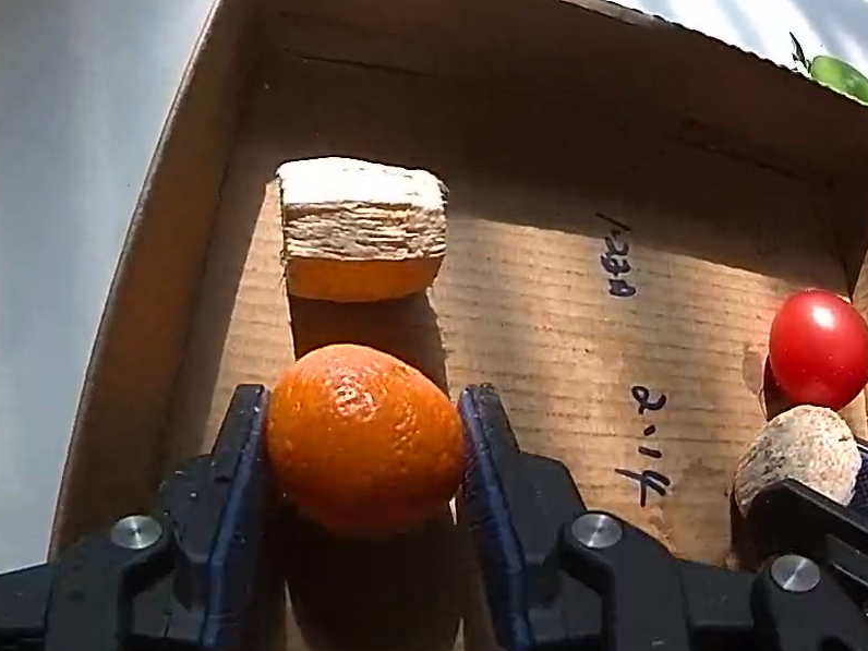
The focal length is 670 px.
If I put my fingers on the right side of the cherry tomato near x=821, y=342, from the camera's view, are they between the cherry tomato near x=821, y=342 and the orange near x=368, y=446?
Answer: no
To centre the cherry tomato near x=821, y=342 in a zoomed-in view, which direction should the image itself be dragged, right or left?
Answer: left
